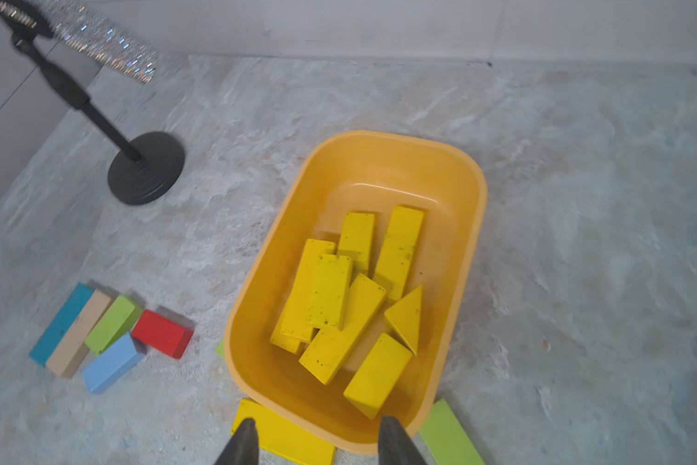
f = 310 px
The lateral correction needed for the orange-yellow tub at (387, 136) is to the right.
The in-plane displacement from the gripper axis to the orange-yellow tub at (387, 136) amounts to 6 cm right and 5 cm up.
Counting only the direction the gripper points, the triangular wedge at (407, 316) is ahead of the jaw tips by 15 cm.
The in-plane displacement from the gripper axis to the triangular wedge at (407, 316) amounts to 7 cm right and 7 cm down.
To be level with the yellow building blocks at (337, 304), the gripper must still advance 16 cm.
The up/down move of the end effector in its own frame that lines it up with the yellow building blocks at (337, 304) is 7 cm down.
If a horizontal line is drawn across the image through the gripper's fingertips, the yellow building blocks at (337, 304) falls above it.
